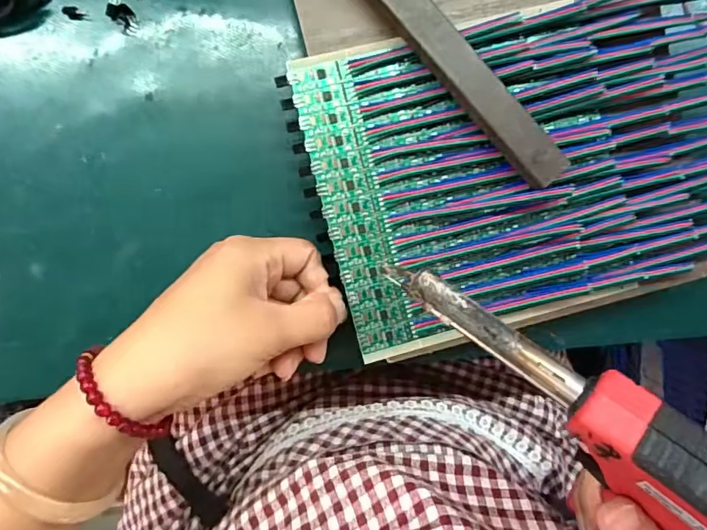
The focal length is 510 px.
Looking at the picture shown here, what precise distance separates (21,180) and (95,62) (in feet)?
0.26

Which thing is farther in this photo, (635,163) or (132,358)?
(635,163)

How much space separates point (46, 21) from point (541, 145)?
0.28 m

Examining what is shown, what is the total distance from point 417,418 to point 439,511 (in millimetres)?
133

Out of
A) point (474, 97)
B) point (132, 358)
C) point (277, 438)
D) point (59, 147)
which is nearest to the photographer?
point (132, 358)

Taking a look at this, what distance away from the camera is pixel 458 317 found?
0.731ft

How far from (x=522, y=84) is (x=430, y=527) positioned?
230 mm

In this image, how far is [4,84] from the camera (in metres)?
0.29

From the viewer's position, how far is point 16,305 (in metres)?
0.29

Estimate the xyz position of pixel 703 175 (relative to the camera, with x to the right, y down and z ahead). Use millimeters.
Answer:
(193, -49, 270)

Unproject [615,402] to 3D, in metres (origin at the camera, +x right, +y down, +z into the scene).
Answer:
(0.100, 0.052, 0.189)

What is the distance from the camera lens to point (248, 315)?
0.760 feet

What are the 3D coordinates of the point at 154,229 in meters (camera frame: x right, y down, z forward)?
(-0.114, -0.021, 0.296)

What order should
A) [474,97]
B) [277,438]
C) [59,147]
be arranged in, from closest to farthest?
1. [474,97]
2. [59,147]
3. [277,438]

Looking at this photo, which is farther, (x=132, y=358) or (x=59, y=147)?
(x=59, y=147)

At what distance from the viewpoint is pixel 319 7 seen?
0.876 ft

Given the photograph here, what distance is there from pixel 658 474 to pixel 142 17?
1.100 feet

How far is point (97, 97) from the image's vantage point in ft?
0.96

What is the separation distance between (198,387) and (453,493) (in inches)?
6.01

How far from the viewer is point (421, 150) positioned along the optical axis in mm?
273

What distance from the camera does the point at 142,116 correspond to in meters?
0.30

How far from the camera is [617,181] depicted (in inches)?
10.71

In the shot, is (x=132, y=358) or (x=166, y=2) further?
(x=166, y=2)
